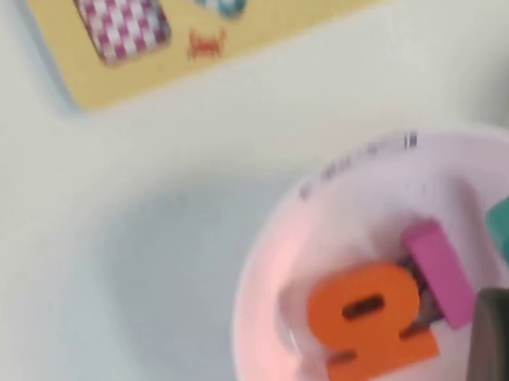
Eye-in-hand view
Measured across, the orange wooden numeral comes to 3.2 cm.
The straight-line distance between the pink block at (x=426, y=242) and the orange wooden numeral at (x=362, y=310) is 3.1 cm.
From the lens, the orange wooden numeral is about 25.6 cm away.
